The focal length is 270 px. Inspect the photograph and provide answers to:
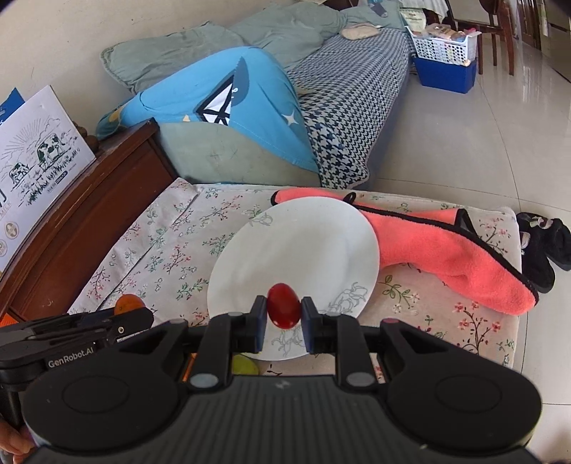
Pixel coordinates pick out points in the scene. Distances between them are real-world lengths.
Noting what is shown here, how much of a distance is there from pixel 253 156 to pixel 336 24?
1.511 meters

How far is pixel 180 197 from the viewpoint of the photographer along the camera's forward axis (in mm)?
506

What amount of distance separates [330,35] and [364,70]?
83.7cm

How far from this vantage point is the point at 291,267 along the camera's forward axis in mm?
304

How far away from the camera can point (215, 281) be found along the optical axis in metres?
0.327

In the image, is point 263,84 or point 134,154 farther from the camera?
point 134,154

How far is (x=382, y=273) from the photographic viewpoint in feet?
0.884

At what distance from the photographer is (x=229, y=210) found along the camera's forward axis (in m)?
0.449

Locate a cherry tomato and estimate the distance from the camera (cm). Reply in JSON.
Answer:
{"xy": [283, 305], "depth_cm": 13.2}

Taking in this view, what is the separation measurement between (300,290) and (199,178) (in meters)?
0.385

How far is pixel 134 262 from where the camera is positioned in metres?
0.437

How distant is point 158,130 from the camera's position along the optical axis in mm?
485

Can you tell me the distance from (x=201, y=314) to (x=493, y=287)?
12.60 inches

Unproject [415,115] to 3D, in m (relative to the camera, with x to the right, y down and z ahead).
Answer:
(0.671, -0.627, 1.104)

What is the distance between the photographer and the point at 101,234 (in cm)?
42.1

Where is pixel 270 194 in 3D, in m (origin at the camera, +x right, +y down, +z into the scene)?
(-0.019, -0.075, 0.436)

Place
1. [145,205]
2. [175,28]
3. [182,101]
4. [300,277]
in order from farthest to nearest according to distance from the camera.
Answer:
[175,28]
[145,205]
[182,101]
[300,277]

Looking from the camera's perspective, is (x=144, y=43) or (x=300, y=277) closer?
(x=300, y=277)
